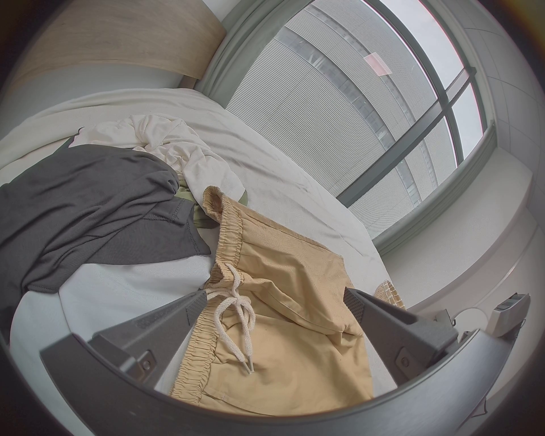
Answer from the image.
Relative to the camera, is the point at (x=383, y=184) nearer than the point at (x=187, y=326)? Nope
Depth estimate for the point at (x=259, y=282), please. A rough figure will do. 17 cm
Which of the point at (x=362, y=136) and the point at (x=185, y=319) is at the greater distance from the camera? The point at (x=362, y=136)
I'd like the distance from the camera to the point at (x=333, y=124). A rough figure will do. 99 cm
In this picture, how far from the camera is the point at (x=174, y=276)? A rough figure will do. 13 cm
